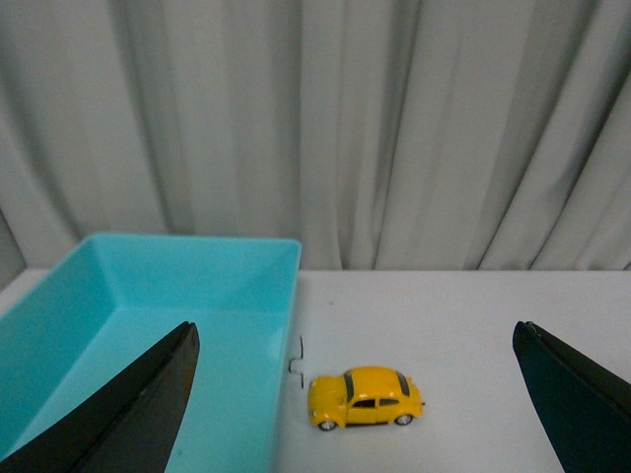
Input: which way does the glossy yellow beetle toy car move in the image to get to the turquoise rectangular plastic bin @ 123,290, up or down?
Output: Up.
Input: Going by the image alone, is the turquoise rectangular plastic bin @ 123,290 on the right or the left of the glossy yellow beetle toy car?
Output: Left.
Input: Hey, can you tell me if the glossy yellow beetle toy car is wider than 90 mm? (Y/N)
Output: N.
